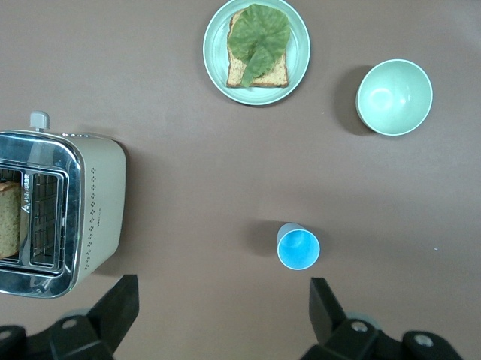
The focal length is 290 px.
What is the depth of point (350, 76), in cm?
56.9
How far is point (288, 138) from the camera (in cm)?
58.5
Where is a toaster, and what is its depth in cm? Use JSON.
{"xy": [60, 214], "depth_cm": 42.0}
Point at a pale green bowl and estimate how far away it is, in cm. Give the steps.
Pixel: (394, 97)
Endpoints: (394, 59), (394, 136)
Size in the image = 136 - 59 = 77 px
Physical size ≈ 13.7 cm
Distance from the camera = focal length * physical size / size in the image = 290 * 13.7 / 77 = 51.6 cm
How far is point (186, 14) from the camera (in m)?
0.555
